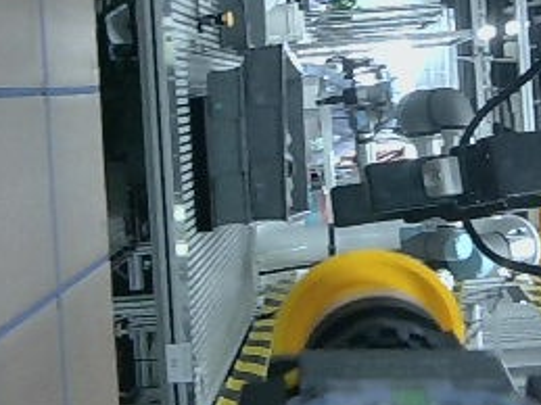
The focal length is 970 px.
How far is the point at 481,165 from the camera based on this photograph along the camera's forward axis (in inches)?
17.18

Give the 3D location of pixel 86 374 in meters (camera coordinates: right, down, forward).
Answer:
(-0.235, 0.219, 1.300)

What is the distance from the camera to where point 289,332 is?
7.55 inches

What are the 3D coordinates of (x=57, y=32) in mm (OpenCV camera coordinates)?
(-269, -215, 1224)

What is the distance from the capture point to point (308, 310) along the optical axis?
19.3 centimetres

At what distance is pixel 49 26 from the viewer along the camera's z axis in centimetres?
118.6

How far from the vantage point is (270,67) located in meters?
2.197

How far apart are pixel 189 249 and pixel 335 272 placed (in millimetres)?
1856

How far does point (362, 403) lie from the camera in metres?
0.143

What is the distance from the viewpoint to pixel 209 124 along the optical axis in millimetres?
2159

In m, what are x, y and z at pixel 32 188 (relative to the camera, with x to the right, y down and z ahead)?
(-0.266, -0.017, 1.108)

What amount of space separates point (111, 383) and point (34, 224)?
38.1 centimetres

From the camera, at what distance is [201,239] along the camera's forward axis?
217.4 centimetres

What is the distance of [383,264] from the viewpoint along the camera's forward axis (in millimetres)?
200

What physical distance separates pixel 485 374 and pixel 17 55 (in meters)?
0.992
